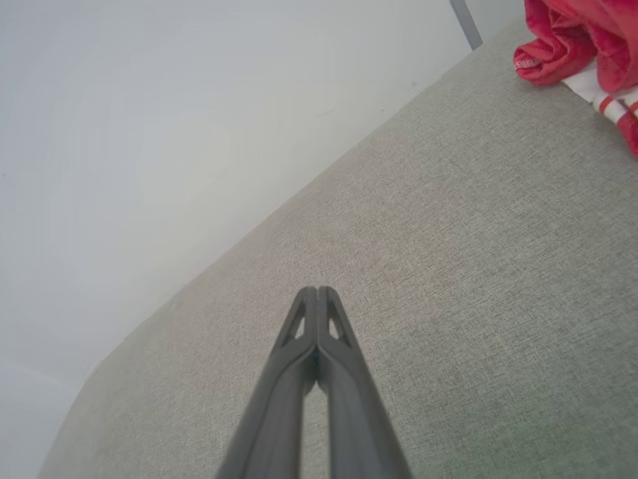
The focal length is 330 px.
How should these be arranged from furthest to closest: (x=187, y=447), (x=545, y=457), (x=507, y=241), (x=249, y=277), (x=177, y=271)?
(x=177, y=271), (x=249, y=277), (x=187, y=447), (x=507, y=241), (x=545, y=457)

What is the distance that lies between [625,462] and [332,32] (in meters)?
0.57

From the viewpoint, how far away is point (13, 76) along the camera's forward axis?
1.523 feet

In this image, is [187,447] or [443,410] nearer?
[443,410]

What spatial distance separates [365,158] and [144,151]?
435 millimetres

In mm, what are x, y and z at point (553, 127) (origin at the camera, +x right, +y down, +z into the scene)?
(151, -72, 210)

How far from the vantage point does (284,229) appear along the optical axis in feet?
1.23

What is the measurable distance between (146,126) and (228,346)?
1.464ft

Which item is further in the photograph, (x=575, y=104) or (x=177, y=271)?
(x=177, y=271)

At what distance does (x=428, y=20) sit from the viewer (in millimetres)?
510

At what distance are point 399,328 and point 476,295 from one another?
0.05m

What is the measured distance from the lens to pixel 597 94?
19.9 cm

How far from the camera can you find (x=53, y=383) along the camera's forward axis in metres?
0.94

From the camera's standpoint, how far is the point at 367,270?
23.6 centimetres

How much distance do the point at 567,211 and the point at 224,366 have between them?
27.2 cm

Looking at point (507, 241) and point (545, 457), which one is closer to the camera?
point (545, 457)

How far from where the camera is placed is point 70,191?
0.61 meters

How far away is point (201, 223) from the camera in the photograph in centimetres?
67.6

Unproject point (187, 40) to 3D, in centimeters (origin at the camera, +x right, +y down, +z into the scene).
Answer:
(-20.2, -30.5, 49.2)

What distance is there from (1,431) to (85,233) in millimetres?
646

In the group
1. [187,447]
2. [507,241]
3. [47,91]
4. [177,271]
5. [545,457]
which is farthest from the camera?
[177,271]

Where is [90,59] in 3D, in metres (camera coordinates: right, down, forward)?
(-0.348, -0.275, 0.480)

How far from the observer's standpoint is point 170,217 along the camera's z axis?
0.66 meters
